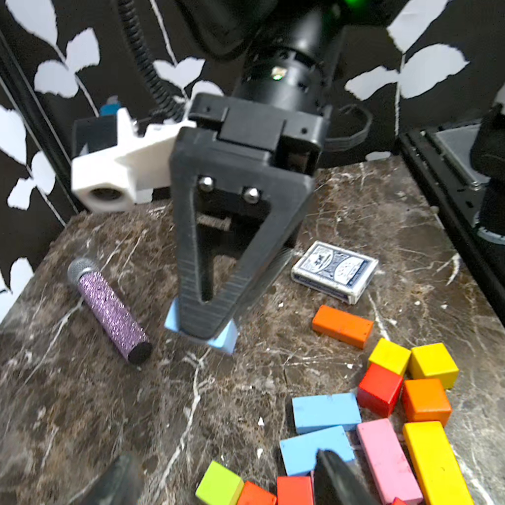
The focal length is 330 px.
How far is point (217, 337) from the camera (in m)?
0.15
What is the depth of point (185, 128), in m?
0.15
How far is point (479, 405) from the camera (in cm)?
30.2
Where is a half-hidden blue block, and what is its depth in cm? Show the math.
Position in the image: (299, 449)
Endpoints: (283, 460), (349, 442)
Size in the image = √((349 - 283)² + (460 - 442)²) = 68 px
Real size ≈ 6.1 cm
Depth = focal length · real size / size in the image = 330 · 6.1 / 68 = 29.6 cm
